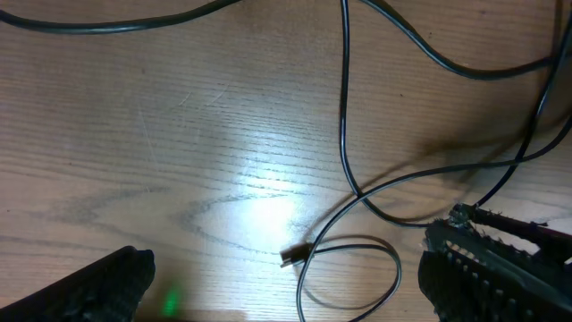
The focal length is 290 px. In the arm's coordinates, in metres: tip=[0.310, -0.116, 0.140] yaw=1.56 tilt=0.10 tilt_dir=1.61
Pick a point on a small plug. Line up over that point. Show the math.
Small plug: pixel (295, 255)
Spot straight below the gripper: (268, 121)
Offset right in the image: about 0.026 m
Offset up in the image: about -0.146 m
Image right, in the arm's axes = (cos(yaw), sin(yaw)) = (cos(1.56), sin(1.56)) = (0.011, 1.000)
Image up, in the arm's axes = (-sin(yaw), cos(yaw)) = (-1.000, 0.011)
Move = offset right * image right + offset up * image up = 0.026 * (0.011, 1.000) + (-0.146) * (-1.000, 0.011) = (0.146, 0.024) m
Target = tip + move = (0.310, -0.116) + (0.146, 0.024) = (0.456, -0.092) m
Length of the move = sqrt(0.146^2 + 0.024^2) = 0.148 m
Lined up already (within 0.02 m)? 0.148 >= 0.02, so no
